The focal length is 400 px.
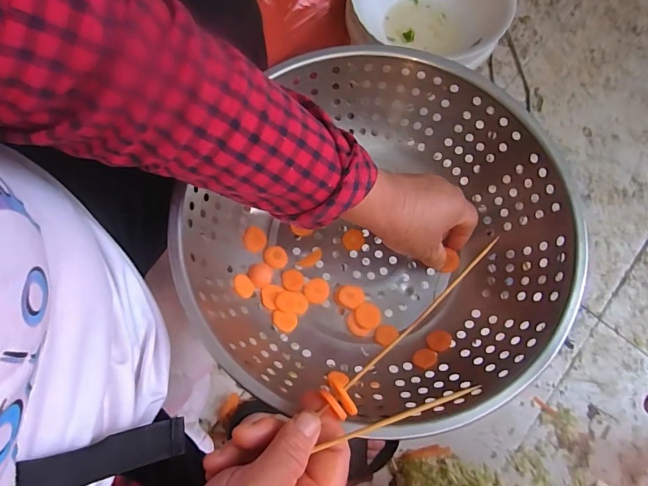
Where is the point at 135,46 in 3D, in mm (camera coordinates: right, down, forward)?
(-92, -96, 195)

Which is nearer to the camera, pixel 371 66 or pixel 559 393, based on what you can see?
pixel 371 66

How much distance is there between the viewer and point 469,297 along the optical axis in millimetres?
396

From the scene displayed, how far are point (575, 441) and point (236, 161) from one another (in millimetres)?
697

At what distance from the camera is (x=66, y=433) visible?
0.215 meters

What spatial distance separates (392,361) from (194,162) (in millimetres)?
250

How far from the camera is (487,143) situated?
0.397 m

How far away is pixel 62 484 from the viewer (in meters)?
0.207

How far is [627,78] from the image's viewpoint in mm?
835

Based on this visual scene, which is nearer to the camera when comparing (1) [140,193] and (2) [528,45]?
(1) [140,193]

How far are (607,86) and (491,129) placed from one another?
0.658 meters

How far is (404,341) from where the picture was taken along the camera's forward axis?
1.268 feet

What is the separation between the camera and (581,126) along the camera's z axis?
81.5 centimetres

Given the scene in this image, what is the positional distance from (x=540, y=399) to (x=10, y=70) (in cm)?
76.9

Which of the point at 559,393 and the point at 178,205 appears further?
the point at 559,393

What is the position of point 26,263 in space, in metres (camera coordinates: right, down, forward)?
(-0.122, 0.008, 0.163)

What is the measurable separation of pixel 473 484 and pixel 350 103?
0.589 m

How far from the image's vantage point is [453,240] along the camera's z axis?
1.332 ft

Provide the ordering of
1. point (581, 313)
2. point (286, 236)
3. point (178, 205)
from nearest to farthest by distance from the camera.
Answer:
point (178, 205), point (286, 236), point (581, 313)

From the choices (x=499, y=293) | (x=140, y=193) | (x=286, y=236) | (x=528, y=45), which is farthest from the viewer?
(x=528, y=45)

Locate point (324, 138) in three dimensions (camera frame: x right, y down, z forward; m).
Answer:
(0.000, -0.073, 0.279)

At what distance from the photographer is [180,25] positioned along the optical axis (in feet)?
0.680

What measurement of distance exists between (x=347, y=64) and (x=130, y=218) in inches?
12.05
